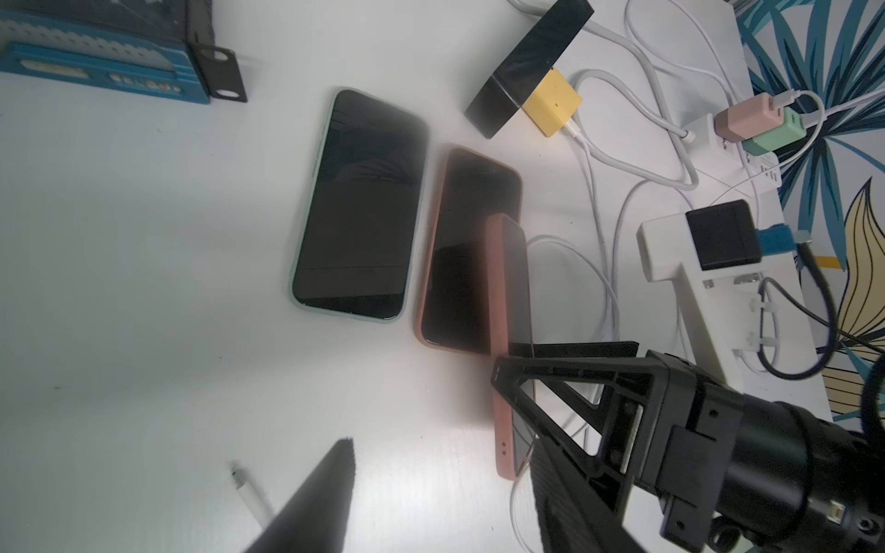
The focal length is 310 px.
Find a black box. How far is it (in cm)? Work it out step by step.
Location: (527, 62)
Edges: (512, 50), (544, 75)
Size in pixels = sqrt((544 - 512)**2 + (75 - 50)**2) = 41 px
True size ~ 3.1 cm
Distance = focal length * true size / size in pixels = 310 * 3.1 / 41 = 23.4 cm
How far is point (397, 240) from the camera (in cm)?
21.5
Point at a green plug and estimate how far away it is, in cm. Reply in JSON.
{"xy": [776, 137], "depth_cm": 36.3}
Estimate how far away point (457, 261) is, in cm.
23.1
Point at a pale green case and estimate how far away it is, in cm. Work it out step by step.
Location: (361, 201)
Edges: (344, 312), (386, 102)
Size in pixels = sqrt((386 - 344)**2 + (312 - 102)**2) = 214 px
True size ~ 14.5 cm
Distance = focal length * true size / size in pixels = 310 * 14.5 / 214 = 21.0 cm
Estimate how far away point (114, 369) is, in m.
0.155
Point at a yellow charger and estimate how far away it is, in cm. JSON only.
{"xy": [552, 102], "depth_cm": 27.4}
